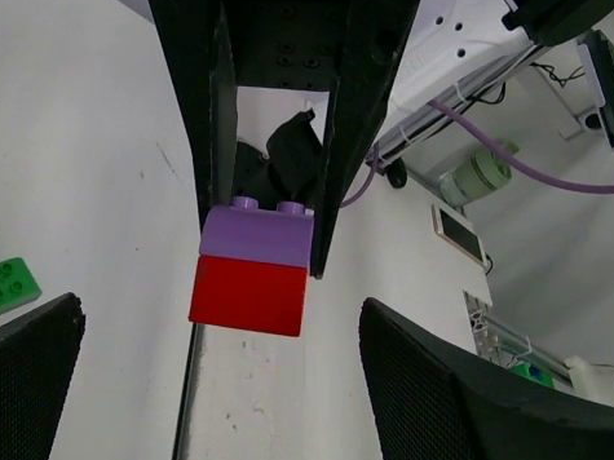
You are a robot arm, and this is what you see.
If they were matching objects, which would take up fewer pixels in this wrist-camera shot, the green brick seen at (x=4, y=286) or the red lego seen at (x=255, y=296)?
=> the green brick
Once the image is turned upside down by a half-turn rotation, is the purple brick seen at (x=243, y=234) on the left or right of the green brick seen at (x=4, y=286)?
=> left
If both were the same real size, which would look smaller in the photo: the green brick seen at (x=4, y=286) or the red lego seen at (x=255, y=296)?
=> the green brick
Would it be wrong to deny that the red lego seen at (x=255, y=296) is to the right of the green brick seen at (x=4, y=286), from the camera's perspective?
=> yes
